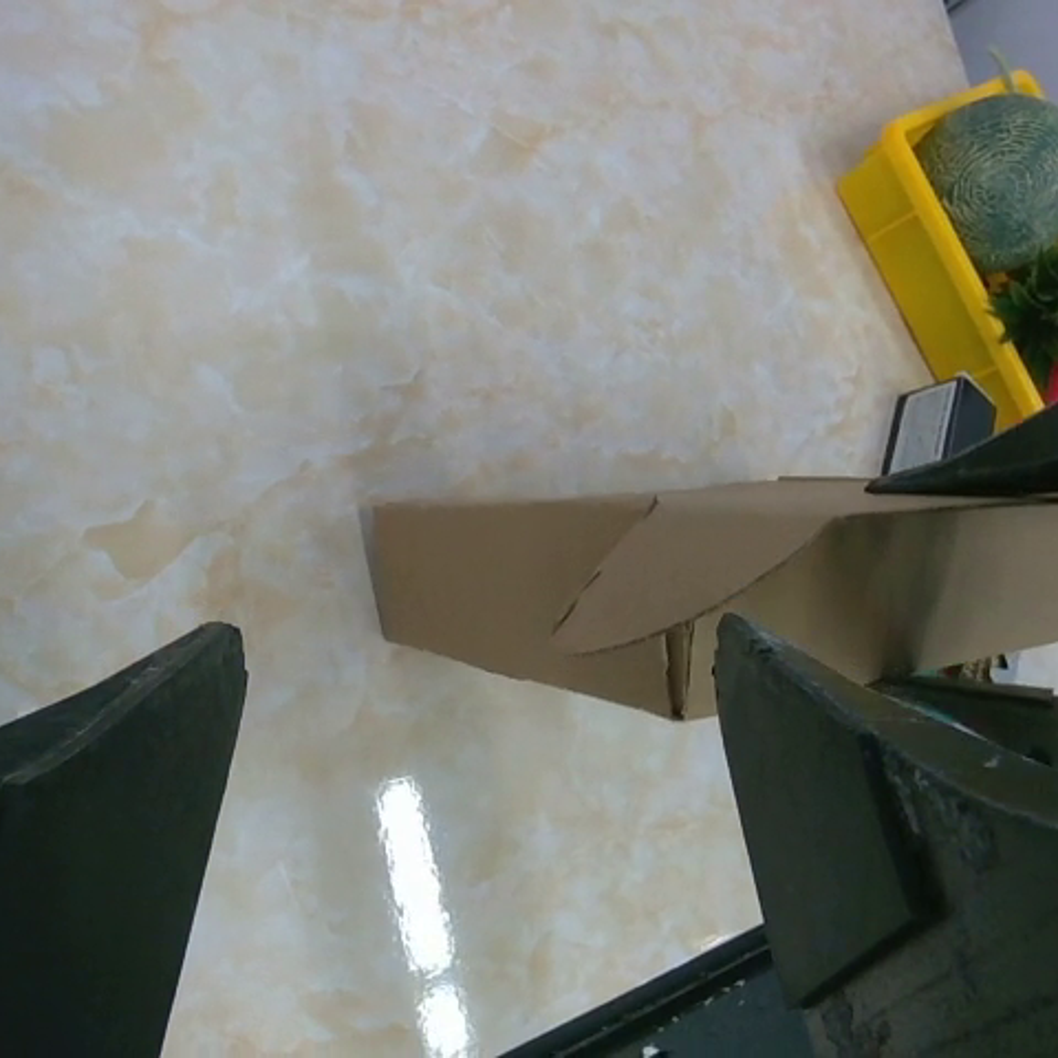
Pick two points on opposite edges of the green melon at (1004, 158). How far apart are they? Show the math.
Real size ~ 10.9 cm
Opposite edges: (972, 105), (1054, 240)
Apparent size = sqrt((1054 - 972)**2 + (240 - 105)**2) = 158 px
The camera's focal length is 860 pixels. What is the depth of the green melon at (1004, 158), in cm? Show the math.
Distance from the camera = focal length * real size / apparent size = 860 * 10.9 / 158 = 59.3 cm
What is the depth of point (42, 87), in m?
0.36
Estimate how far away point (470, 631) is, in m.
0.32
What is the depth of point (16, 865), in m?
0.08
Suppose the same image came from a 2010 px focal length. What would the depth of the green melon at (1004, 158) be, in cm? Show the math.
Distance from the camera = focal length * real size / apparent size = 2010 * 10.9 / 158 = 138.7 cm
